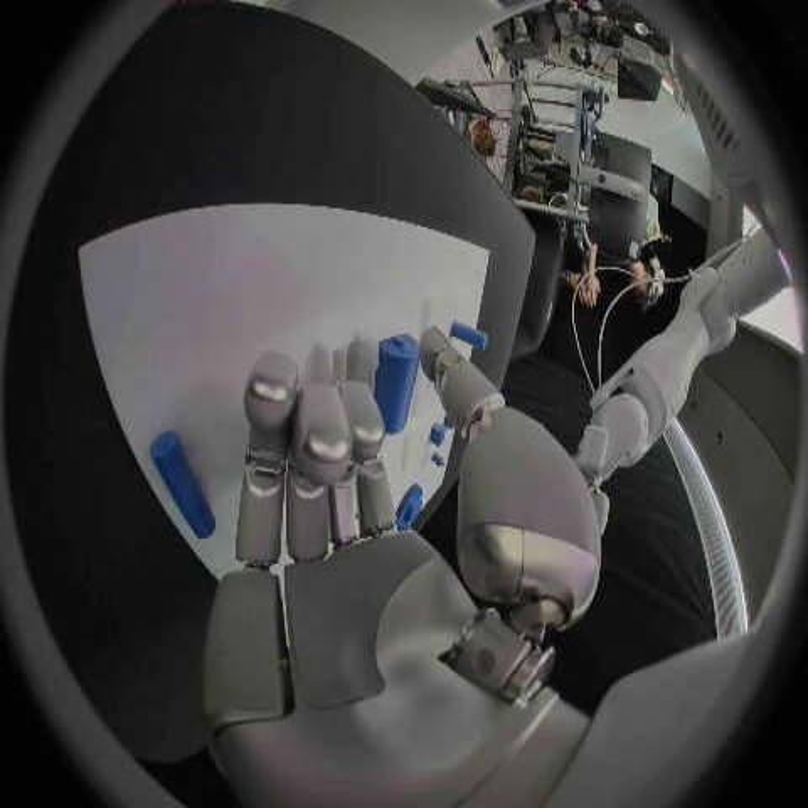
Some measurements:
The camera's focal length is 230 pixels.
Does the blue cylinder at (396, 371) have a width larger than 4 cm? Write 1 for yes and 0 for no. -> 0
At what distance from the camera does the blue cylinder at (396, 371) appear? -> 15.1 cm.
